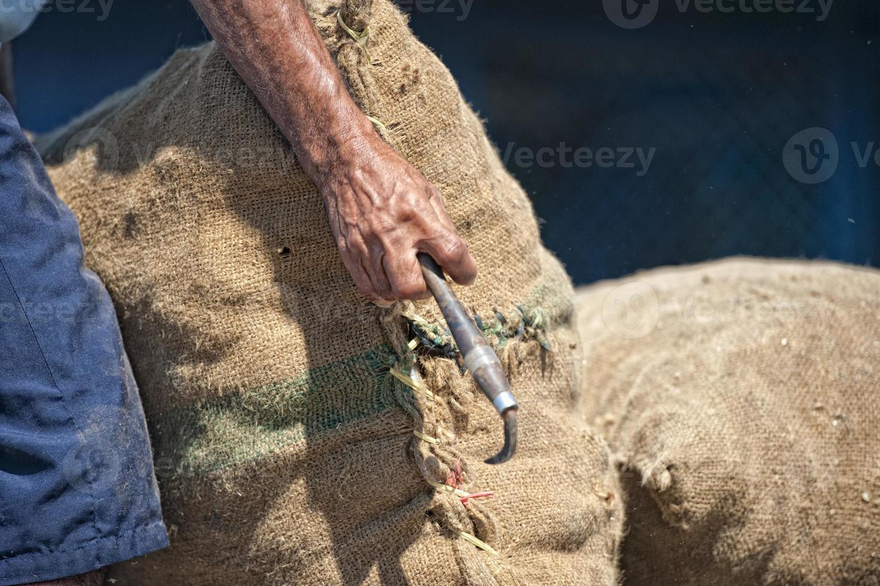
straight-line distance the surface at x=103, y=199 to the metal hook tool at pixel x=474, y=354: 410 mm
straight-line distance the surface at x=435, y=76 to the surface at x=235, y=104: 183 mm
the metal hook tool camera range: 949 mm
distance from camera to the surface at x=103, y=199: 1144 mm
camera depth of the surface at x=235, y=104: 1095 mm
the surface at x=803, y=377 distance from lens: 1301 mm
depth of the surface at x=435, y=76: 1136 mm
